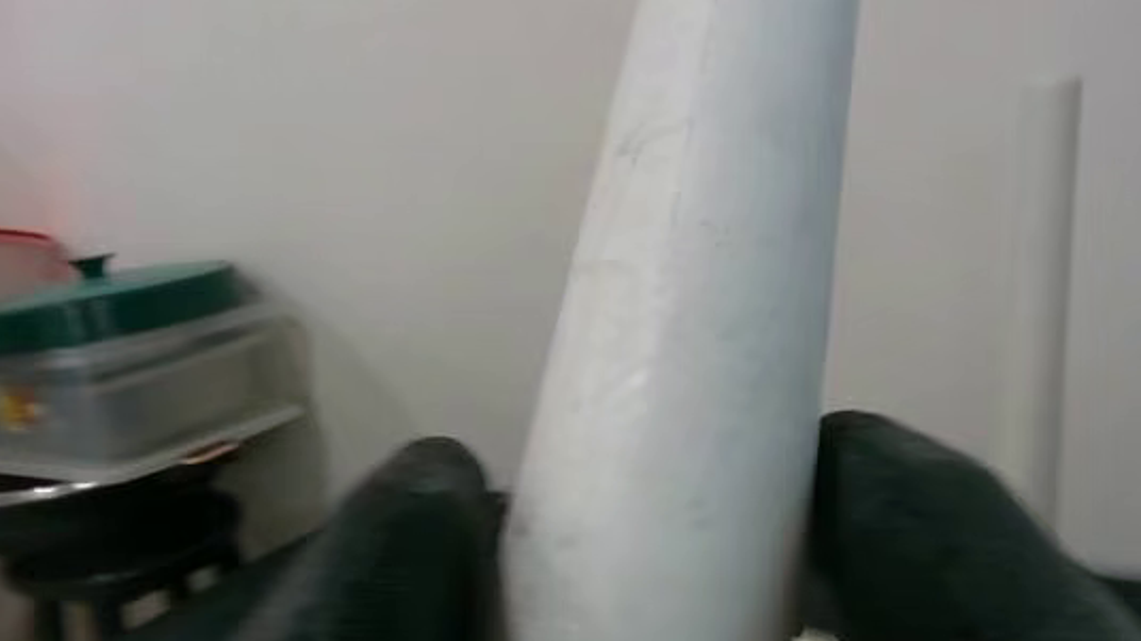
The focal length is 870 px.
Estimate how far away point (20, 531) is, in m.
0.905
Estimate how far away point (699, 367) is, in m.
0.084
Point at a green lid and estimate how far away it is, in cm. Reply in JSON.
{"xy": [103, 307], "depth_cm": 85.6}
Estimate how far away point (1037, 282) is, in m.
0.441
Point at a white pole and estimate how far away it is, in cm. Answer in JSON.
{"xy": [652, 544], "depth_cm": 7.9}
